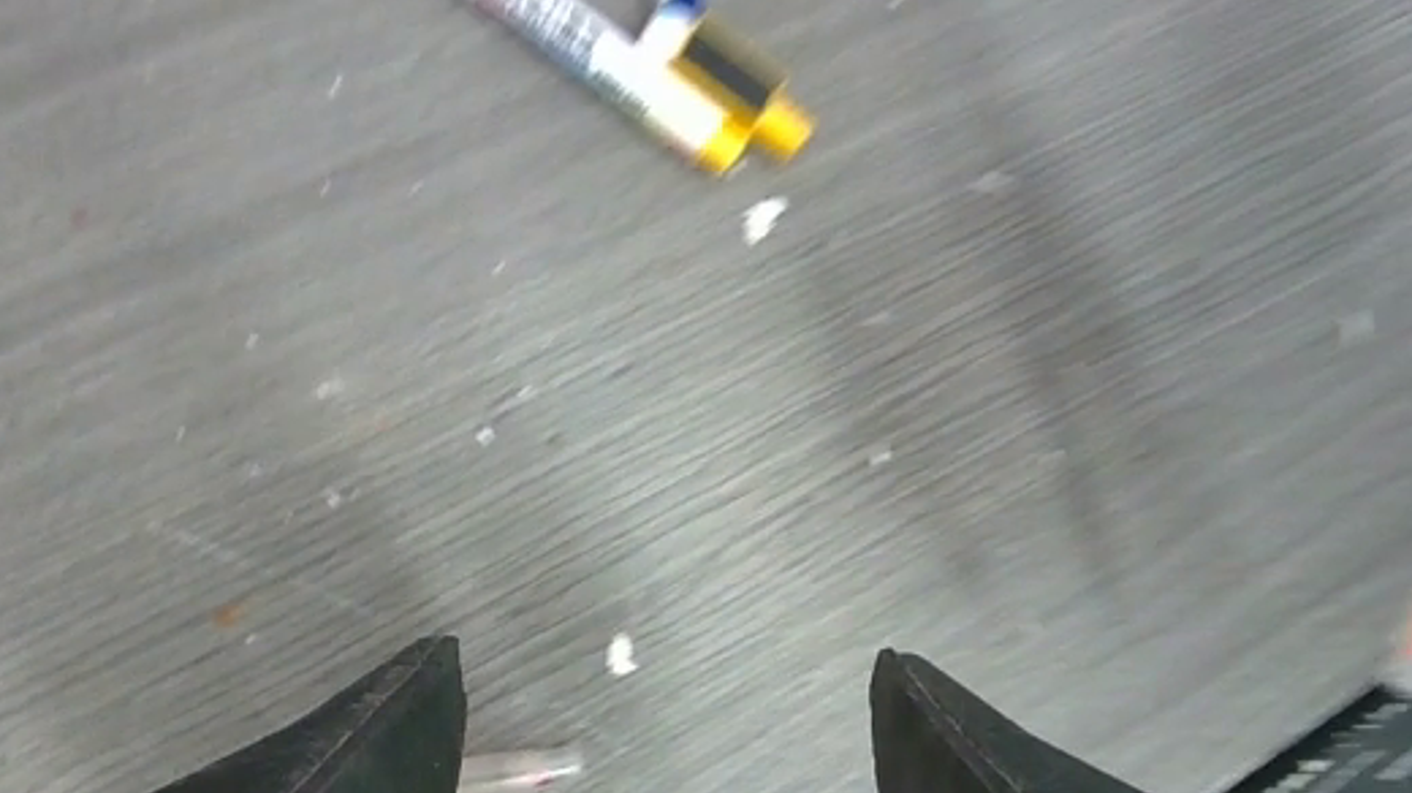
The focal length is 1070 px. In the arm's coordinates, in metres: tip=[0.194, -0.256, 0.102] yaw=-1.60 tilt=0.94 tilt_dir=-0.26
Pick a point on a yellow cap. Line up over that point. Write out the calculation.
Yellow cap: at (783, 126)
Spot straight below the gripper: (543, 629)
Offset right in the image ≈ 0.051 m
Offset up in the image ≈ 0.114 m
Image right, in the arm's axes = (cos(yaw), sin(yaw)) = (cos(-1.60), sin(-1.60)) = (-0.029, -1.000)
Image up, in the arm's axes = (-sin(yaw), cos(yaw)) = (1.000, -0.029)
Move = offset right * image right + offset up * image up = 0.051 * (-0.029, -1.000) + 0.114 * (1.000, -0.029) = (0.113, -0.054) m
Target = tip + move = (0.194, -0.256) + (0.113, -0.054) = (0.307, -0.310) m
Distance to move = sqrt(0.113^2 + (-0.054)^2) = 0.125 m
Lined up before moving (within 0.02 m)? 0.125 >= 0.02, so no
